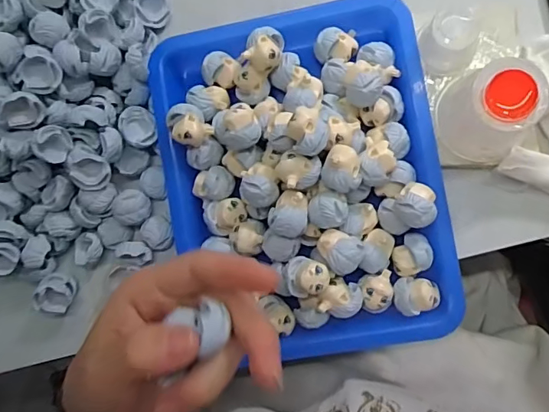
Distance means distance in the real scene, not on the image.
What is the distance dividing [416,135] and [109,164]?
0.20m

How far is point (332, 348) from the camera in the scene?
307mm

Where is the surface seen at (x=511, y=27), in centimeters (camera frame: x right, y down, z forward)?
(15.2, -11.5, 29.0)

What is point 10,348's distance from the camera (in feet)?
1.22

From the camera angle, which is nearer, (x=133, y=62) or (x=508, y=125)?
(x=508, y=125)

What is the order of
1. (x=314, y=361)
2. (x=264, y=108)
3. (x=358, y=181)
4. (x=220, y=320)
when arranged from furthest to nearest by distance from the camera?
(x=314, y=361) → (x=264, y=108) → (x=358, y=181) → (x=220, y=320)

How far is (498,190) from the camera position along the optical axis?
0.985ft

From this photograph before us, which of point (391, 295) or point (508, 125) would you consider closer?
point (508, 125)

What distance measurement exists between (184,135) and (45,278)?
144 millimetres

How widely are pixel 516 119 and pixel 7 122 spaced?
11.94 inches

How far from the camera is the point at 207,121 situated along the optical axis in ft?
1.02

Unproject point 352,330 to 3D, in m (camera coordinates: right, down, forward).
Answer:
(0.050, 0.079, 0.305)

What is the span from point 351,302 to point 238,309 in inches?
4.13

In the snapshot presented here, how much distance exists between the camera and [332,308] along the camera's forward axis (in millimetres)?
290

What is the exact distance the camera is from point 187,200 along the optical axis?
12.53 inches

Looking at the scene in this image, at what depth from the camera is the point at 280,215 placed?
11.13 inches

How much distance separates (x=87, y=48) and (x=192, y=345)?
0.21 m

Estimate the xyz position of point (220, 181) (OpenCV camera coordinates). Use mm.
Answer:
(-35, -16, 308)

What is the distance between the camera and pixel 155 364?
7.61 inches

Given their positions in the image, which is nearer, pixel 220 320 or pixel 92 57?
pixel 220 320

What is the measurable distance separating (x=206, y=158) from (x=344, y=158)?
0.309 feet

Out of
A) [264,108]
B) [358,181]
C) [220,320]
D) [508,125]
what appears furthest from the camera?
[264,108]

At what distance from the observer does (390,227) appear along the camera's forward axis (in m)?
0.30
